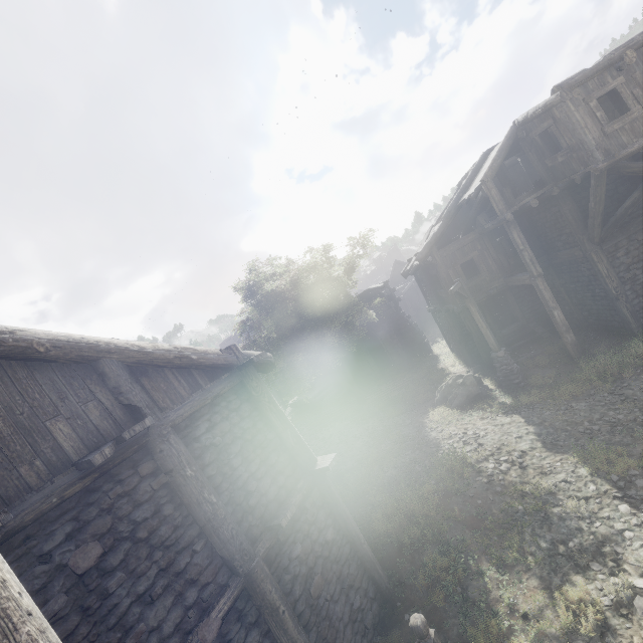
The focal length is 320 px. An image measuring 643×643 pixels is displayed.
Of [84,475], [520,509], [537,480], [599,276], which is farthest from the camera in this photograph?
[599,276]

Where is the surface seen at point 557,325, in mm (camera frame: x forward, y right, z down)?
(13273, 9727, 145)

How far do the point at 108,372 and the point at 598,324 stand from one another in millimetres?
18607

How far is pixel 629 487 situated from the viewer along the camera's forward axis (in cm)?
727

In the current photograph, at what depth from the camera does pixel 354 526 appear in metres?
7.64

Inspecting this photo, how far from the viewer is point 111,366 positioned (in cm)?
531

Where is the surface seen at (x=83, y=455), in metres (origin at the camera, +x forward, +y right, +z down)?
(4.64, -3.43, 1.93)

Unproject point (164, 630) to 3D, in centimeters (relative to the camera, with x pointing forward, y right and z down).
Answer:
(440, -215, 423)

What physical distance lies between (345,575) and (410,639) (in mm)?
1736

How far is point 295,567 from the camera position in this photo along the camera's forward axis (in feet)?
20.3

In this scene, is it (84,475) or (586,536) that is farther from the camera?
(586,536)

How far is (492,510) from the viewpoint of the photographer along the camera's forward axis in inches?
326

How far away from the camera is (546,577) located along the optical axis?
6.45 m

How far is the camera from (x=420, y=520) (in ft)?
28.5

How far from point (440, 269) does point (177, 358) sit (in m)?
13.5

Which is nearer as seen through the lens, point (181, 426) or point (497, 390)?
point (181, 426)

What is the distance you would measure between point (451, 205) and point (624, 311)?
8270 millimetres

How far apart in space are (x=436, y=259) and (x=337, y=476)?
11.1 metres

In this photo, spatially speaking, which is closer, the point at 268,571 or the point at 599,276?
the point at 268,571

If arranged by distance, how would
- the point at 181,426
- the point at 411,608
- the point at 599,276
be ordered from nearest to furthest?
the point at 181,426 → the point at 411,608 → the point at 599,276

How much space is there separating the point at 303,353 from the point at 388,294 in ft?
33.1

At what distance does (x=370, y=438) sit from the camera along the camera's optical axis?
1536cm

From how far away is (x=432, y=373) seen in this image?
2012 cm
